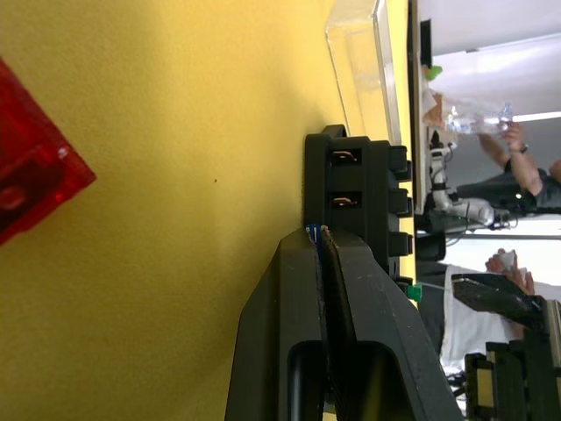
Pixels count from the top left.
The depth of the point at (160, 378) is 0.06 m.
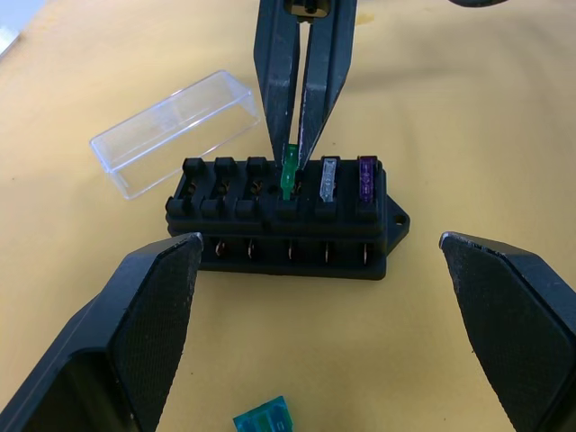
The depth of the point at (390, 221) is 0.16 m.
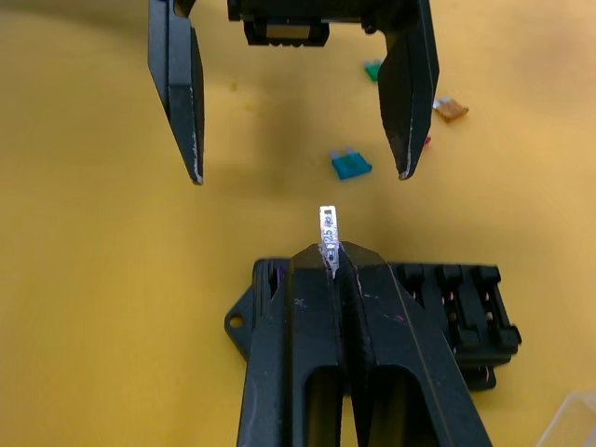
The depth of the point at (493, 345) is 0.13 m.
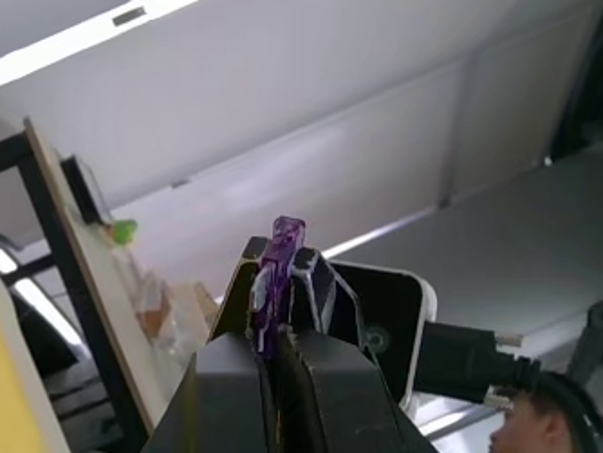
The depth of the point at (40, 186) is 1.10 m.
